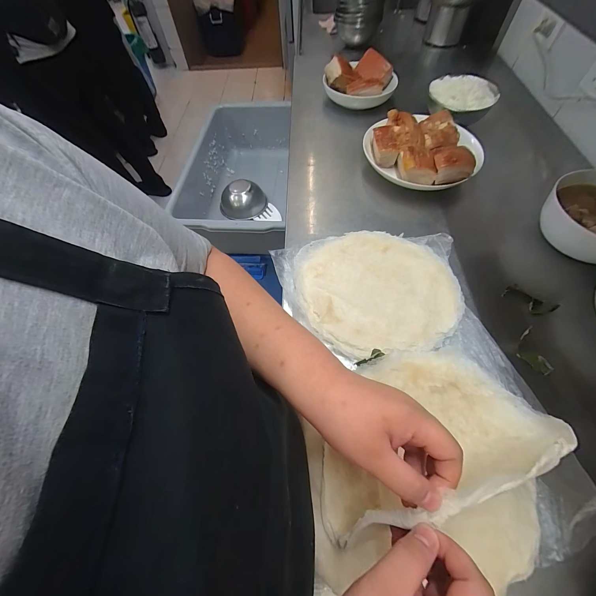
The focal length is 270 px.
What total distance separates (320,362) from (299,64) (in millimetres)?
1113

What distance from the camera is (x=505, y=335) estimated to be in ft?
1.479

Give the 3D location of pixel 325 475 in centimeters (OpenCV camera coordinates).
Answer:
(3.0, 19.9, 30.3)

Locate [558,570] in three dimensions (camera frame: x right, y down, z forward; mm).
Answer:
(279, 292, 289)

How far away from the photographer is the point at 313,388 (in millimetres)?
222

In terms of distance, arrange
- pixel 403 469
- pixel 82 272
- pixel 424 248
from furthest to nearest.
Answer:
pixel 424 248
pixel 403 469
pixel 82 272

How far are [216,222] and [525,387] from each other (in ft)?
2.273

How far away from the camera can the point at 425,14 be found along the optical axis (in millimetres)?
1102

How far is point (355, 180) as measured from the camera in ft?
2.142

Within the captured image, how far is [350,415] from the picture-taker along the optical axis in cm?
20.5

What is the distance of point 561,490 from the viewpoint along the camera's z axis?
30.8cm

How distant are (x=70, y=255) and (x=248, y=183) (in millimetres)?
856

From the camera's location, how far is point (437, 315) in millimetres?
444

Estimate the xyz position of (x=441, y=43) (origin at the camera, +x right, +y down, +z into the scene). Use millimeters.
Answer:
(552, -978, 1037)

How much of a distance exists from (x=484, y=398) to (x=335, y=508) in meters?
0.225

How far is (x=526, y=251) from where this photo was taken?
0.535 meters

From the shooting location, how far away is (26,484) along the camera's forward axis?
0.337 ft

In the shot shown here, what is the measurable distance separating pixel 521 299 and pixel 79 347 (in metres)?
0.596

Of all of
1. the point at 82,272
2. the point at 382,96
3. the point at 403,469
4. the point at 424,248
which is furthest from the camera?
the point at 382,96

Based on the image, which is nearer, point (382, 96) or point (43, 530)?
point (43, 530)

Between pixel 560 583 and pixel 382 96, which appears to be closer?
pixel 560 583

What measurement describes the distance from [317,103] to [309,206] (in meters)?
0.433
